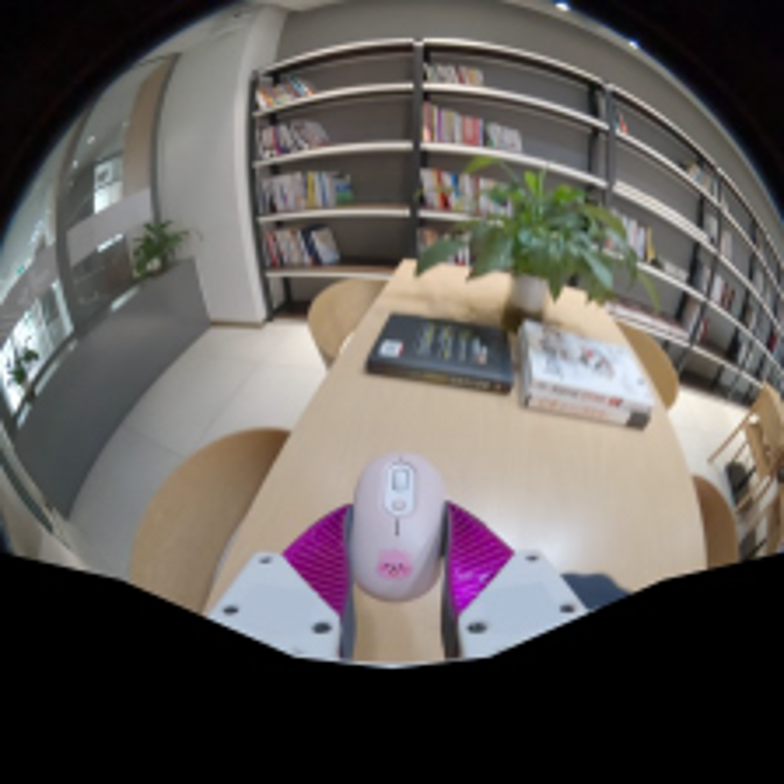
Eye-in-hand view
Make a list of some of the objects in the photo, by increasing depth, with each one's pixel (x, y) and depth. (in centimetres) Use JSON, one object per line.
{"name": "wooden chair", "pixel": [183, 533], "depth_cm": 35.9}
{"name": "green potted plant", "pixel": [544, 239], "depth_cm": 44.4}
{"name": "white book", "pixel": [551, 404], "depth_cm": 45.5}
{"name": "white book", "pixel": [558, 358], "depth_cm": 48.8}
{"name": "black book", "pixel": [418, 348], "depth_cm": 53.9}
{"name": "wooden chair", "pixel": [341, 306], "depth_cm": 88.6}
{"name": "white book", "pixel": [323, 243], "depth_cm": 190.9}

